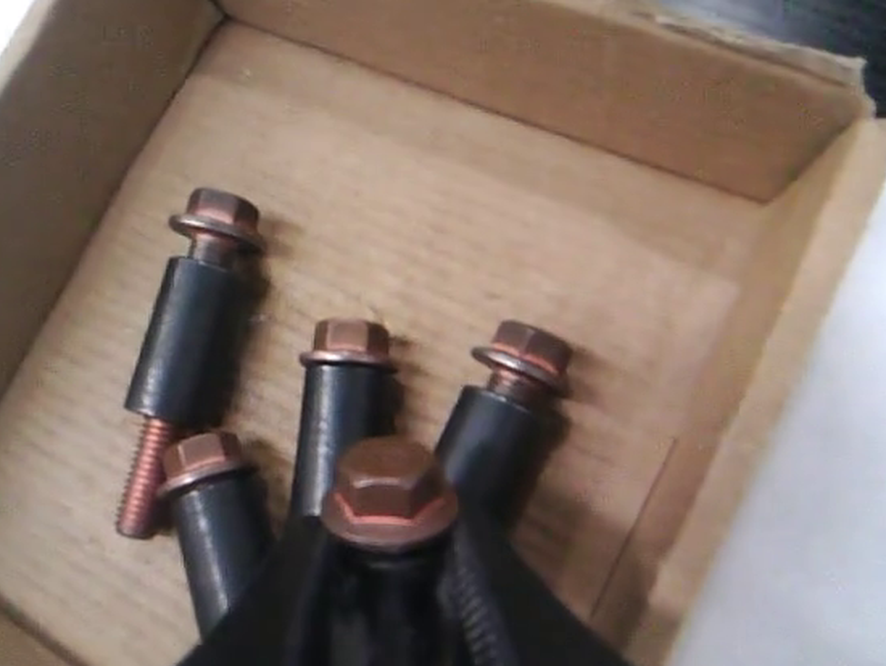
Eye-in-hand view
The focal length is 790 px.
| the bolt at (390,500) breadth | 0.7 in |
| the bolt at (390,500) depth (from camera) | 4.2 in |
